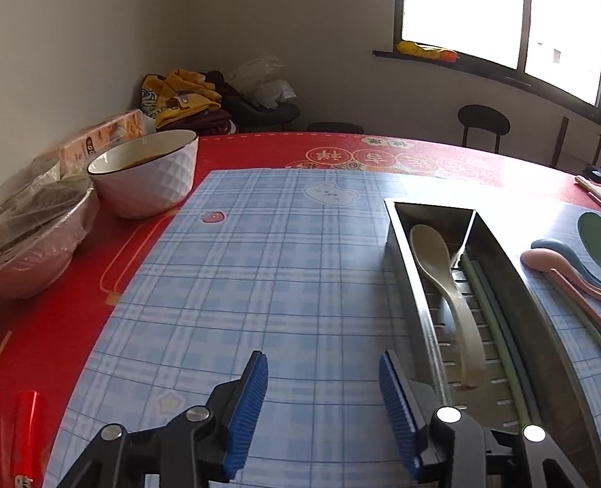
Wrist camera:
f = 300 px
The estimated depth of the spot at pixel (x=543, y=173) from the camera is 489 millimetres.
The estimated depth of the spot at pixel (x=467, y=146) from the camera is 1162 millimetres.
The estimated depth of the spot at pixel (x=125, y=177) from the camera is 275 millimetres.
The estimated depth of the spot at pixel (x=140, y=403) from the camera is 146 millimetres.
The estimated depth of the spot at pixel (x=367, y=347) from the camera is 179 millimetres.
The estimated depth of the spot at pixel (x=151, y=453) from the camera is 60 millimetres.
